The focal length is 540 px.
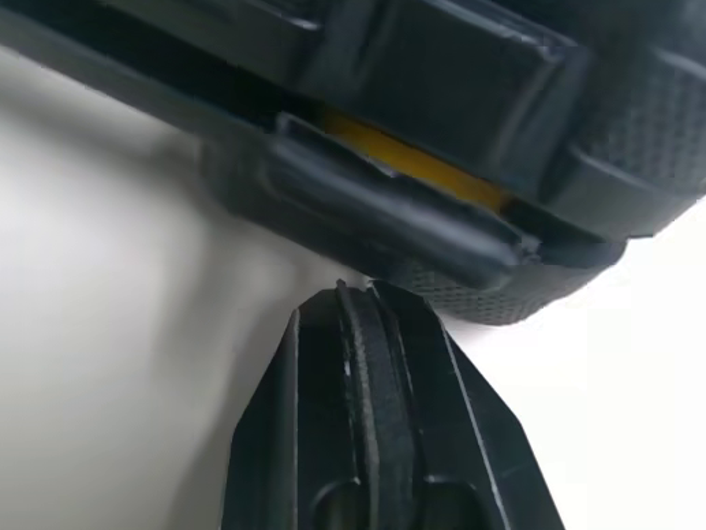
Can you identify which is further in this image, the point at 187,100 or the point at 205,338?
the point at 205,338

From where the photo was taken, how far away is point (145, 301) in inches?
3.43

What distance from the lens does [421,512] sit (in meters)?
0.057

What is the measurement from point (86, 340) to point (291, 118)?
0.051 meters

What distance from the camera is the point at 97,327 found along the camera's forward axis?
0.084 meters

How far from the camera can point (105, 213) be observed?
9.0 centimetres

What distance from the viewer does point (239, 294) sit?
92 millimetres

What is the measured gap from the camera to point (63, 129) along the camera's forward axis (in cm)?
9.1

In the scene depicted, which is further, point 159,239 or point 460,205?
point 159,239

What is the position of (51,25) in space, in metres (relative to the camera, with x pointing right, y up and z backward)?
(-0.034, 0.027, -0.058)

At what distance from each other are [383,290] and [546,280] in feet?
0.072

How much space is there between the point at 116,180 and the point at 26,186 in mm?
14

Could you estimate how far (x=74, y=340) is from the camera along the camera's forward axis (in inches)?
3.25

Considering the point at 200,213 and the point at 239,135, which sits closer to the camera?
the point at 239,135

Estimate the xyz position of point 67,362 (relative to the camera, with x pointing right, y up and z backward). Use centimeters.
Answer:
(-4.4, -1.5, -8.1)

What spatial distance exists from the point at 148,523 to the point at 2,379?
0.101 feet

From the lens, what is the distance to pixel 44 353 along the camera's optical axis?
0.081 m

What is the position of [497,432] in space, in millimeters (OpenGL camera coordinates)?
(16, -19, -62)

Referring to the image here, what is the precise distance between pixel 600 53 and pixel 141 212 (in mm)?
73

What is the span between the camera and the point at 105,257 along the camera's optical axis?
8.7 centimetres
